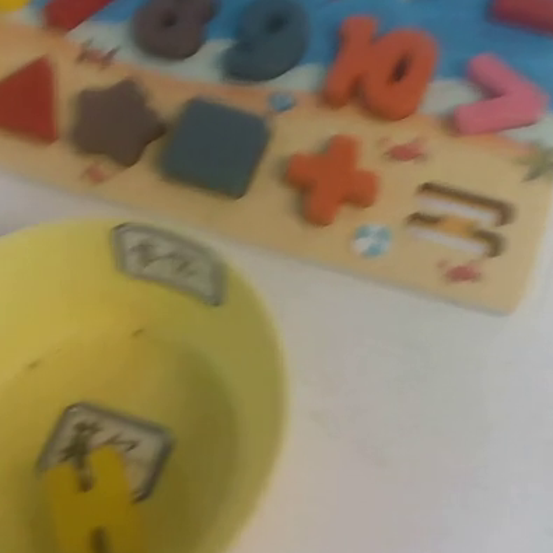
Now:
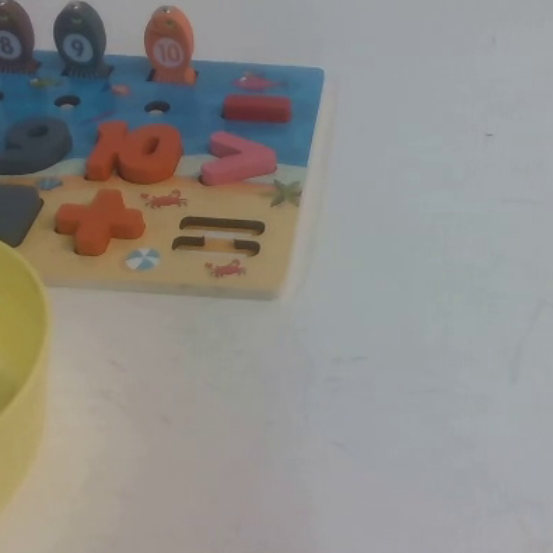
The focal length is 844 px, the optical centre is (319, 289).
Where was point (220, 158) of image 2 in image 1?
[476, 99]
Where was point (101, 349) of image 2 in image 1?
[319, 349]
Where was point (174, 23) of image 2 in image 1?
out of view
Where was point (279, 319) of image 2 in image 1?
[511, 351]
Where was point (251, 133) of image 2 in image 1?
[516, 52]
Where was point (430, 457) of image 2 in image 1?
out of view
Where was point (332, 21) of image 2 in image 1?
out of view
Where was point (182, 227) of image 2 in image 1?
[420, 194]
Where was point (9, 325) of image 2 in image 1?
[235, 344]
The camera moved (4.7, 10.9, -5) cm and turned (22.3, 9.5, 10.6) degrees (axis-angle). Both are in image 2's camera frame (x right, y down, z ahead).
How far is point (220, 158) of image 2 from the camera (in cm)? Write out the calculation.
Same point in image 1: (476, 99)
Lens distortion: small
Corrected for the turn = (476, 99) rotated by (-22.3, -9.5, -10.6) degrees = (326, 419)
Parallax in y = 419 − 158 = 261 px
Pixels from centre = 419 − 289 = 130 px
Depth = (focal length × move down − pixels from centre × move ahead) ÷ parallax = (844 × 10.9 − 130 × (-5)) ÷ 261 = (9199.6 − (-650)) ÷ 261 = 9849.6 ÷ 261 = 37.7 cm
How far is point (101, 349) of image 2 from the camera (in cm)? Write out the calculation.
Same point in image 1: (319, 349)
Lens distortion: small
Corrected for the turn = (319, 349) rotated by (-22.3, -9.5, -10.6) degrees = (215, 722)
Parallax in y = 722 − 349 = 373 px
Pixels from centre = 722 − 289 = 433 px
Depth = (focal length × move down − pixels from centre × move ahead) ÷ parallax = (844 × 10.9 − 433 × (-5)) ÷ 373 = (9199.6 − (-2165)) ÷ 373 = 11364.6 ÷ 373 = 30.5 cm
